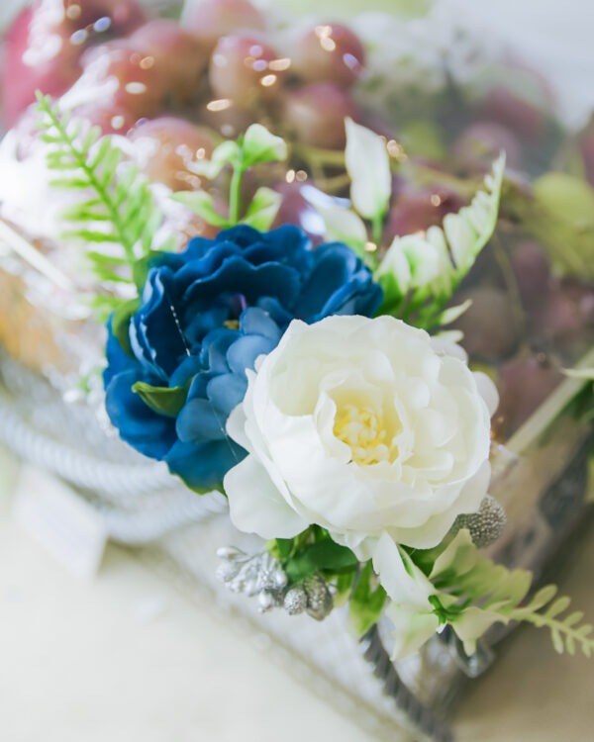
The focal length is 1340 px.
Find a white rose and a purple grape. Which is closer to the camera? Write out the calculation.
White rose: pixel (360, 436), depth ≈ 27.3 cm
Purple grape: pixel (488, 324), depth ≈ 38.9 cm
Compare the depths: 27.3 < 38.9
Closer to the camera: white rose
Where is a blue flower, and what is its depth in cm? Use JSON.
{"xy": [219, 337], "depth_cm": 29.9}
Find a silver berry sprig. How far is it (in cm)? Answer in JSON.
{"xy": [273, 584], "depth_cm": 30.5}
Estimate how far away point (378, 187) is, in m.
0.333
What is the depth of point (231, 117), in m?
0.408
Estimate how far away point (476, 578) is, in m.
0.302
